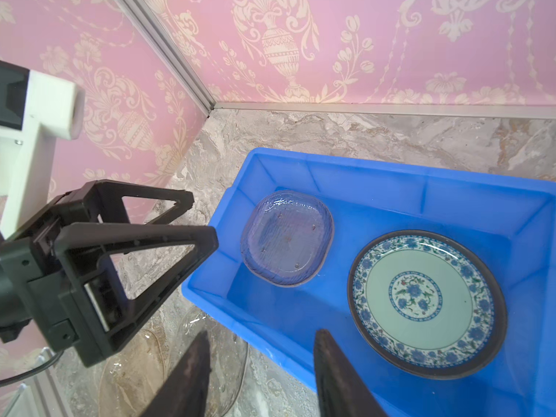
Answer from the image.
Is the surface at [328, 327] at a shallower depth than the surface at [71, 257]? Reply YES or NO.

NO

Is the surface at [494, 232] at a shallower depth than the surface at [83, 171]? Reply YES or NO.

YES

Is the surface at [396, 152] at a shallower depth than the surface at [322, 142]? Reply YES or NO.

YES

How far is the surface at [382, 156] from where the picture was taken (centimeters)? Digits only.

42.5

